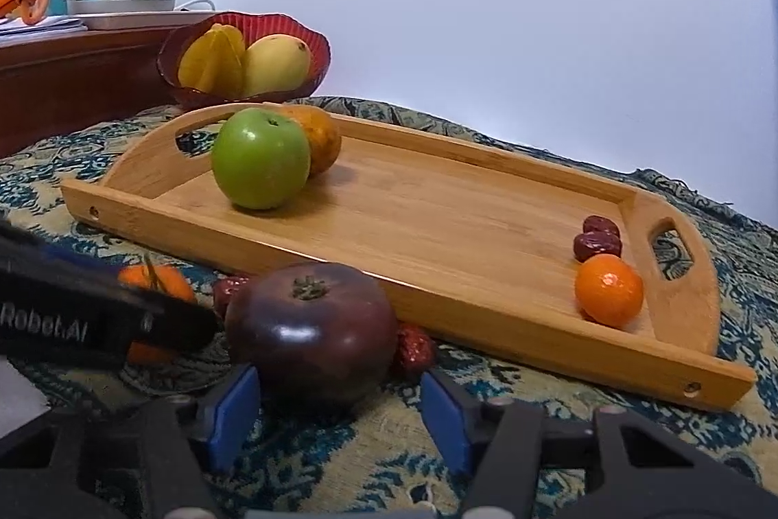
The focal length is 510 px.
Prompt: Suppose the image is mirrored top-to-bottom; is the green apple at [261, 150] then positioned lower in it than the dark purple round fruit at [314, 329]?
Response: Yes

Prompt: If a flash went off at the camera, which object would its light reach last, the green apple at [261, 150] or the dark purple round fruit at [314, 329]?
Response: The green apple

